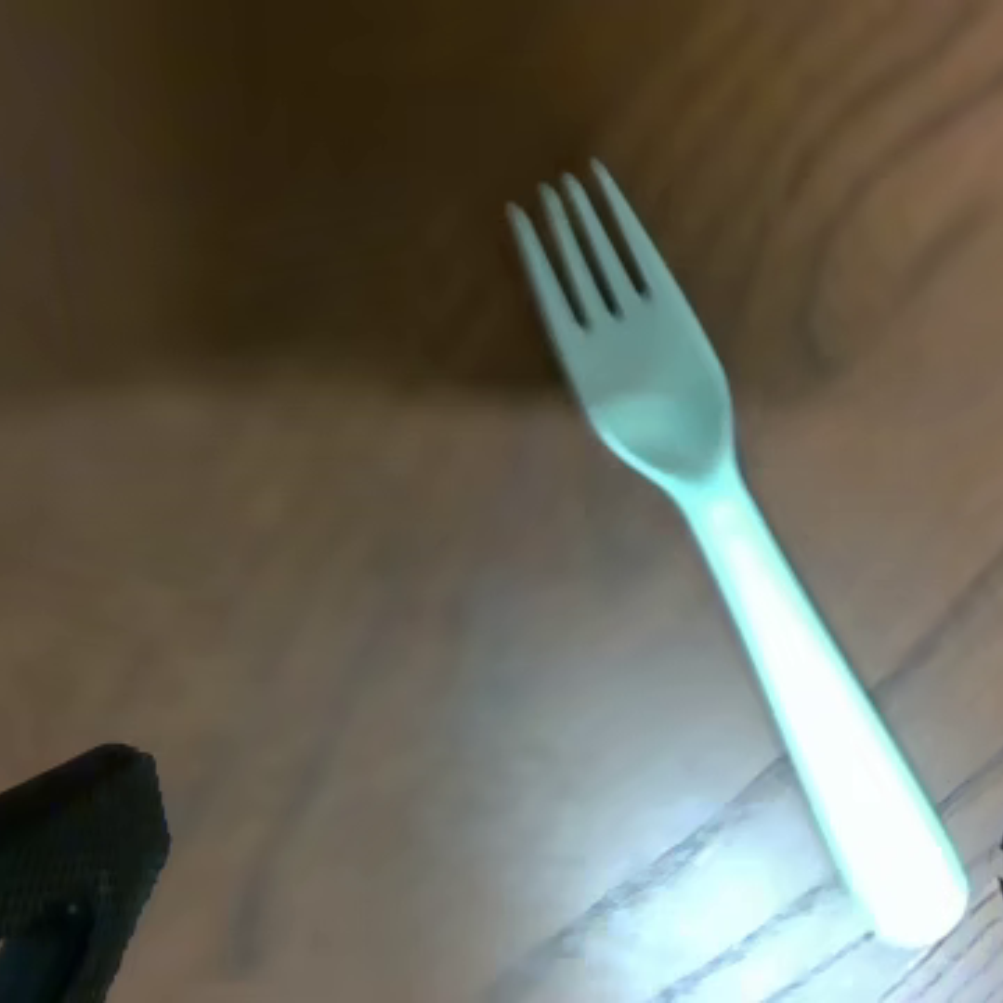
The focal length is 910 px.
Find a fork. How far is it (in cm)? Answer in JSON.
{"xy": [625, 332], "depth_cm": 16.9}
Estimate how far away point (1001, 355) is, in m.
0.174
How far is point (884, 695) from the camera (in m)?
0.181
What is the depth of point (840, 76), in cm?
16.6
